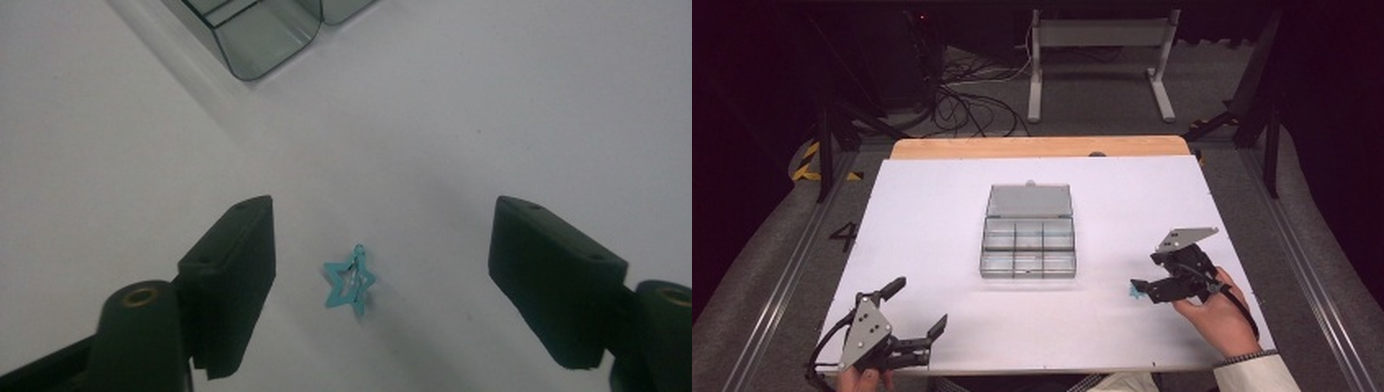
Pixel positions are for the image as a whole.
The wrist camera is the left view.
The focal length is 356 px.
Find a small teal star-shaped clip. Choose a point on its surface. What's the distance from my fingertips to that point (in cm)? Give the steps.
Where the fingertips would meet: at (373, 217), depth ~ 11.2 cm
Small teal star-shaped clip: at (351, 283), depth ~ 16.0 cm
Ahead = object depth - fingertip depth = 16.0 - 11.2 = 4.8 cm
Right of the fingertips ~ -0.6 cm
Down from the fingertips ~ 3.3 cm
Total distance = sqrt(ahead**2 + right**2 + down**2) = sqrt(4.8**2 + (-0.6)**2 + 3.3**2) = 5.9 cm
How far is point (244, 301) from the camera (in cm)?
7.5
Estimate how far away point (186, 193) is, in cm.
17.6
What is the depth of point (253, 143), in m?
0.186
